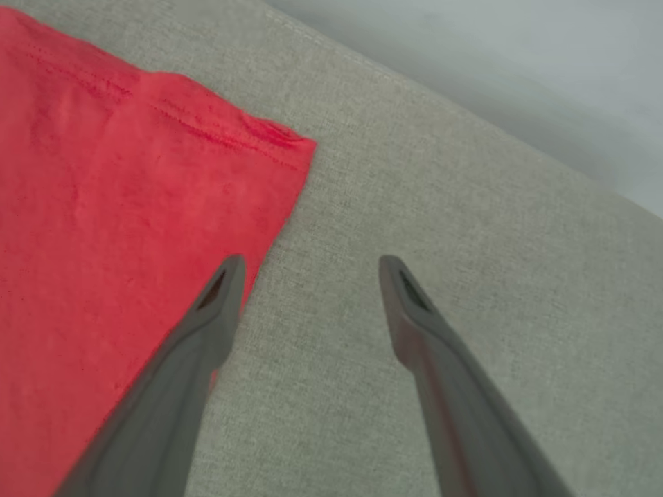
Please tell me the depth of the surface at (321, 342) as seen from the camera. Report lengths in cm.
Approximately 16.8 cm.
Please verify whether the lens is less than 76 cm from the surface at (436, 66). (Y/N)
Y.
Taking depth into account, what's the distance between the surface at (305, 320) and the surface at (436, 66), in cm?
Approximately 28.2 cm.
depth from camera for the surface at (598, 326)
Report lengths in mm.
Approximately 213 mm.
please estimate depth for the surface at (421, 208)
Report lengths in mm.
Approximately 188 mm.
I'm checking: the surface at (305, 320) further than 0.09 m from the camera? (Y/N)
Y.
